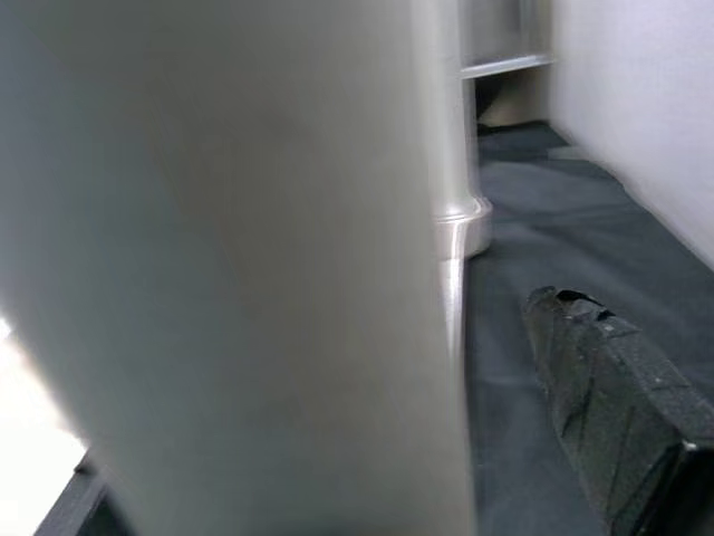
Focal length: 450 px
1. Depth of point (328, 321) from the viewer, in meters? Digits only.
0.060
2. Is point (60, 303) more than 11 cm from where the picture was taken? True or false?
false
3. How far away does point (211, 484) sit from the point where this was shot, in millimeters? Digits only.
67
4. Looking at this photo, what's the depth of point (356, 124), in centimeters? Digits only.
5.4
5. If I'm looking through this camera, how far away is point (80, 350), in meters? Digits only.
0.062
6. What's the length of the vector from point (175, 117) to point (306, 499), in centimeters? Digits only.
5.6
